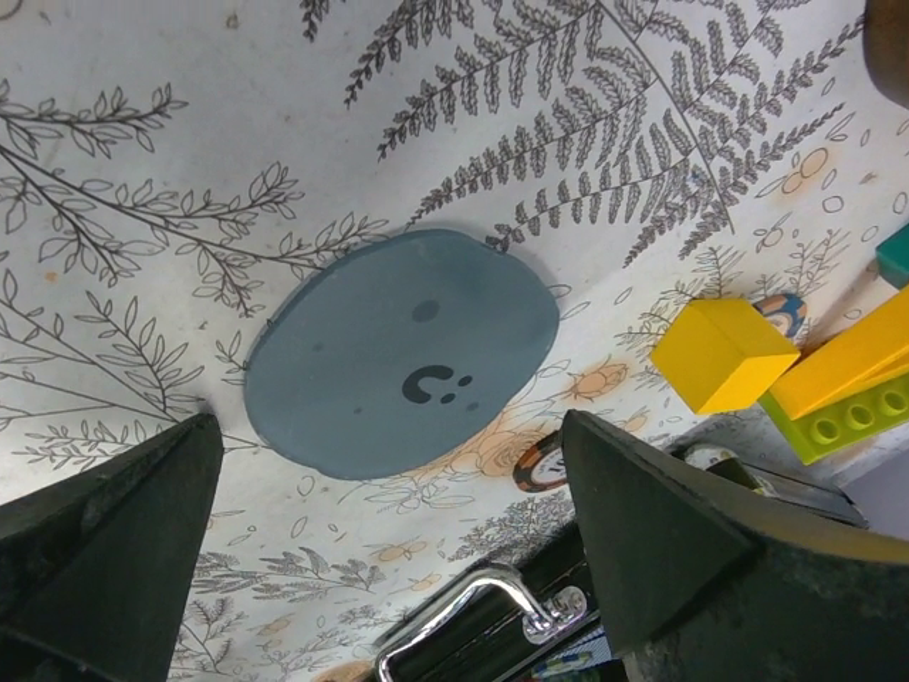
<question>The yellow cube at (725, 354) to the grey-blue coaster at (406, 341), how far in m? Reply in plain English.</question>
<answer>The yellow cube at (725, 354) and the grey-blue coaster at (406, 341) sit about 0.094 meters from each other.</answer>
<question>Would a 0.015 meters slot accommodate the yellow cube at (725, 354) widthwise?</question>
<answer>no</answer>
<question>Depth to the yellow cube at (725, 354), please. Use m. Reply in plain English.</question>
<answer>In this image, the depth of the yellow cube at (725, 354) is roughly 0.174 meters.</answer>
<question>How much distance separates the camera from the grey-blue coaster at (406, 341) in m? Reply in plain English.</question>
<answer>Looking through the camera, the grey-blue coaster at (406, 341) is about 0.151 meters away.</answer>
